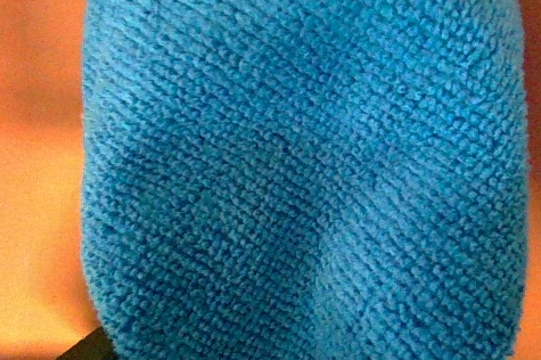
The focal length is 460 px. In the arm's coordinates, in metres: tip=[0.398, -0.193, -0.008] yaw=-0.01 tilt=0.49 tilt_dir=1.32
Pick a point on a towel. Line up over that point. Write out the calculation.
Towel: pixel (303, 191)
Going straight down, the gripper lands at: (350, 298)
Gap right in the image ~ -0.013 m
Gap up in the image ~ 0.024 m
Image right, in the arm's axes = (cos(yaw), sin(yaw)) = (cos(-0.01), sin(-0.01)) = (1.000, -0.010)
Image up, in the arm's axes = (-sin(yaw), cos(yaw)) = (0.010, 1.000)
Move = gap right * image right + gap up * image up = -0.013 * (1.000, -0.010) + 0.024 * (0.010, 1.000) = (-0.013, 0.024) m
Goal = tip + move = (0.398, -0.193) + (-0.013, 0.024) = (0.385, -0.169) m
Distance to move = sqrt((-0.013)**2 + 0.024**2) = 0.027 m
Lined up to begin with (within 0.02 m)? 0.027 >= 0.02, so no
